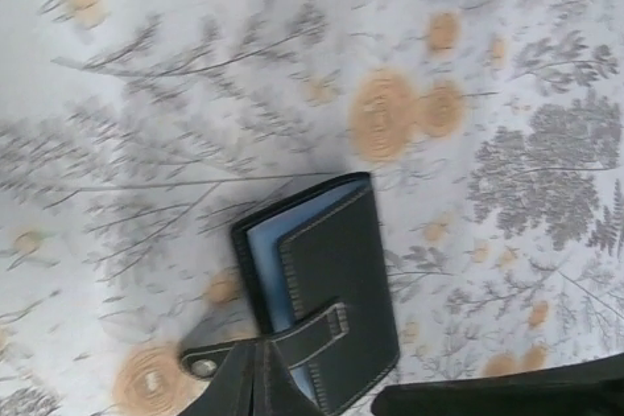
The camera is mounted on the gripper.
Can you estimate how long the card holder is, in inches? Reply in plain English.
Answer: Estimated 4.2 inches.
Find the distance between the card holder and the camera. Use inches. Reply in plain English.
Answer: Approximately 9.9 inches.
